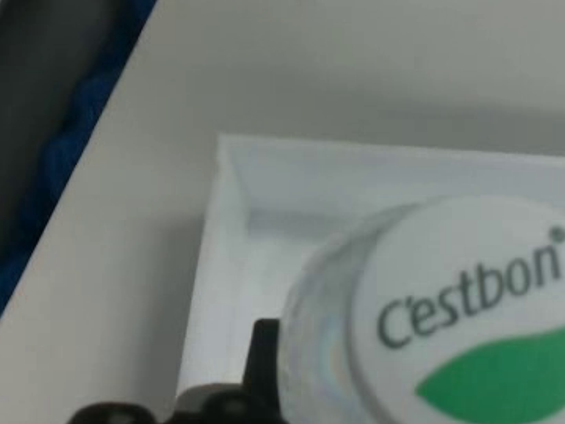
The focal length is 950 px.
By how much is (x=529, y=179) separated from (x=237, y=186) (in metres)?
0.124

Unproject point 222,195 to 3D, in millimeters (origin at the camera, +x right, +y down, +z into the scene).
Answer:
(-25, -7, 396)

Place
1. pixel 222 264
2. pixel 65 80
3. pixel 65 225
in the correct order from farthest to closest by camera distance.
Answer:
pixel 65 80 > pixel 65 225 > pixel 222 264

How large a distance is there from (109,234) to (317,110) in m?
0.118

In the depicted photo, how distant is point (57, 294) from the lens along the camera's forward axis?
0.444m

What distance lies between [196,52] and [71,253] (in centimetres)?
12.1

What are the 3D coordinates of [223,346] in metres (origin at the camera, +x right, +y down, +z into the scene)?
(-0.025, 0.058, 0.411)

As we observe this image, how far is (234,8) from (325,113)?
78mm

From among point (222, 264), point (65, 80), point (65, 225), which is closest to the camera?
point (222, 264)

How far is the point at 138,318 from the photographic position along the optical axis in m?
0.435

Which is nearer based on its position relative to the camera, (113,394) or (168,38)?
(113,394)

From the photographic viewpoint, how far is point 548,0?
47.3 centimetres

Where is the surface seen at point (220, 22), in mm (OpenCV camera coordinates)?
(-32, -98, 488)

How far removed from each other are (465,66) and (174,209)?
15.7cm

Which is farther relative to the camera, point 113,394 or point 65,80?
point 65,80

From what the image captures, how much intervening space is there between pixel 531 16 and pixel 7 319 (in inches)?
11.48

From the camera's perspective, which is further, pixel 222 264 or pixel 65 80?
pixel 65 80

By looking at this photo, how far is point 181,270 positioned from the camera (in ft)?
1.447

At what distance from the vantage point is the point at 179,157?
462mm

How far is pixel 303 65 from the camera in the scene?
474mm

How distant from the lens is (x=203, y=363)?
1.263 ft

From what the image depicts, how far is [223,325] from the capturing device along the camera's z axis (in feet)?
1.337

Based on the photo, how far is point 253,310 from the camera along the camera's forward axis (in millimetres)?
427
